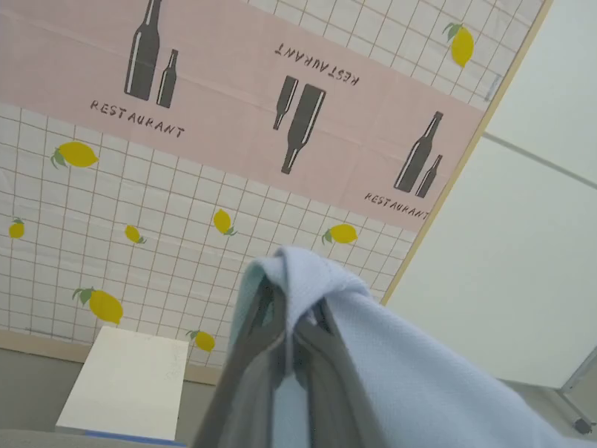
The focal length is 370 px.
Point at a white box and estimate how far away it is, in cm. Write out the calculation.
Pixel: (127, 382)
Endpoints: (79, 375), (182, 392)
Apparent span = √((182 − 79)² + (392 − 375)²) = 104 px
Real span ≈ 20.7 cm
Depth = focal length × real span ÷ apparent span = 370 × 20.7 ÷ 104 = 73.6 cm
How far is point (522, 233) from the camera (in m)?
1.103
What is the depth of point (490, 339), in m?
1.299
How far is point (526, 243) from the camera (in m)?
1.121
